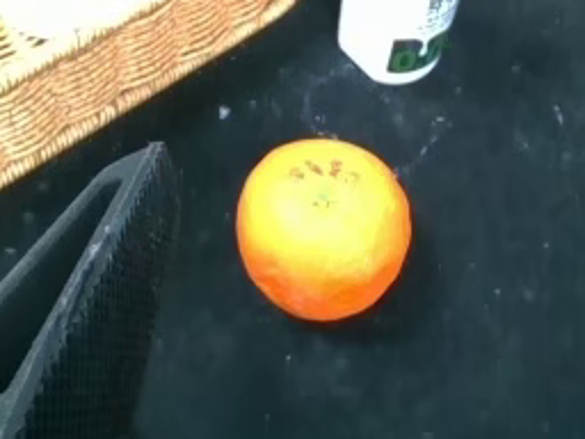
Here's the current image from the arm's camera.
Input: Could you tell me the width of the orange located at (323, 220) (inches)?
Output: 2.7 in
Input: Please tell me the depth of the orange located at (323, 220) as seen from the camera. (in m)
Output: 0.280 m
